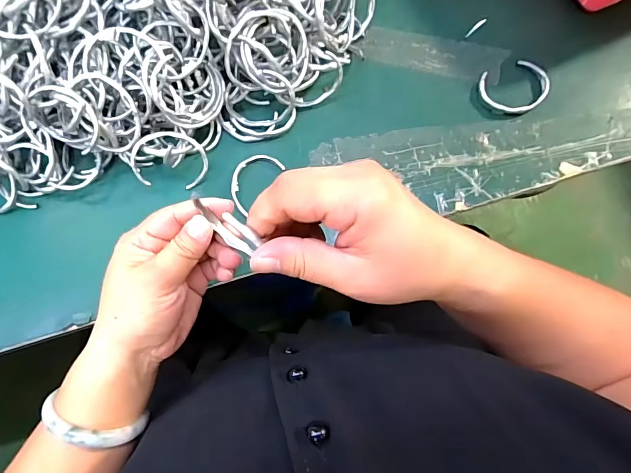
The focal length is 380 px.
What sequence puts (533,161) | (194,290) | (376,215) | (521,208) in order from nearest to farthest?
(376,215)
(194,290)
(533,161)
(521,208)

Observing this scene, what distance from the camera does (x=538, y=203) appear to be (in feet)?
3.77

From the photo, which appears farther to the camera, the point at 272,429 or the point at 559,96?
the point at 559,96

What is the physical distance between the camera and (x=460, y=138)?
1.289ft

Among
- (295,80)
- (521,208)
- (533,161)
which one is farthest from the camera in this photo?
(521,208)

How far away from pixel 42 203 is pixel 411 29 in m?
0.42

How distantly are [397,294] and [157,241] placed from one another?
0.15m

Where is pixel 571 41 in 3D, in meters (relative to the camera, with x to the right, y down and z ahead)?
(0.258, -0.199, 0.419)

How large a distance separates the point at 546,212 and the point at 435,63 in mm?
909

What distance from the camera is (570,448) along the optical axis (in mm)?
181

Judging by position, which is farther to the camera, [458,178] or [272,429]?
[458,178]

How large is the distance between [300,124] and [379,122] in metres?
0.08

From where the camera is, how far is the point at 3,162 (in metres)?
0.31

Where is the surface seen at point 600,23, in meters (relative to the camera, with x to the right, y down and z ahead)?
(0.289, -0.218, 0.426)

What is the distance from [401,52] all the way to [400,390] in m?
0.34

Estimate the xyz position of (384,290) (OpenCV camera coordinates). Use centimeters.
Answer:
(3.3, 2.7, 19.2)

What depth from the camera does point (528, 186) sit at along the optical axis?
385mm

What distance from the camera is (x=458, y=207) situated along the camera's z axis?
380 millimetres

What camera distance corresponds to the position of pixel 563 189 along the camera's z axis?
114.8 cm

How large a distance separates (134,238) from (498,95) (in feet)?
1.21

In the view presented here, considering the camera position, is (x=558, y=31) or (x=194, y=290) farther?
(x=558, y=31)

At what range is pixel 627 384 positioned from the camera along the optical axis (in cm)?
24.5

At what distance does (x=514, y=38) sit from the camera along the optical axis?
41.9 centimetres
